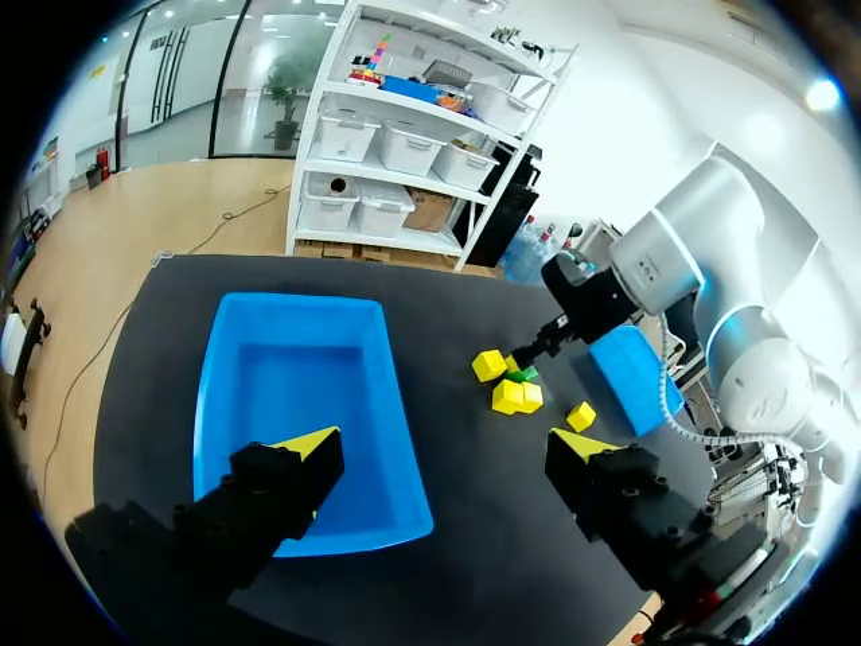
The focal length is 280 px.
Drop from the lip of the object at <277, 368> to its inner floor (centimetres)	6.7
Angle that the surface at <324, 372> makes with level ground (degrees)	1
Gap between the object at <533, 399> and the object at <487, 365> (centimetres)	3.1
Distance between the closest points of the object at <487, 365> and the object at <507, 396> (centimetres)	1.4
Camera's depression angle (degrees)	42
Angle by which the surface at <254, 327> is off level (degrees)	87
